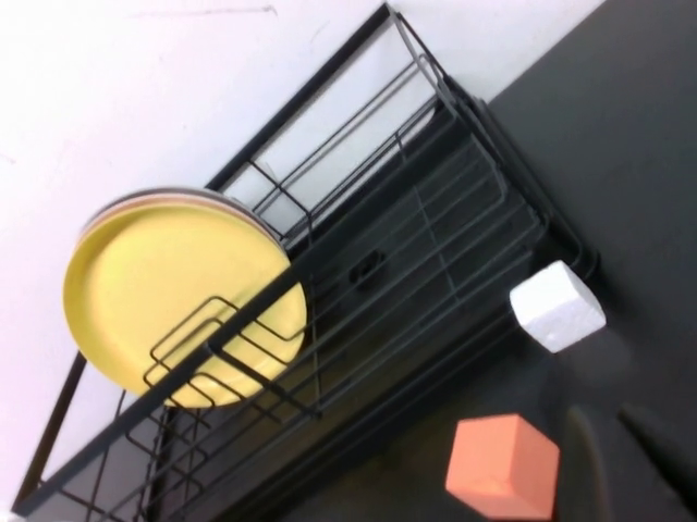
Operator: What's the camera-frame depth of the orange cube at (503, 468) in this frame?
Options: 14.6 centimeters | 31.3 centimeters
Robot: 31.3 centimeters
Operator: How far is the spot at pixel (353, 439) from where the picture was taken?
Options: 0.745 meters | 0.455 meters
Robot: 0.455 meters
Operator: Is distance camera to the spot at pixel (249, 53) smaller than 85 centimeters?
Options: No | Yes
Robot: Yes
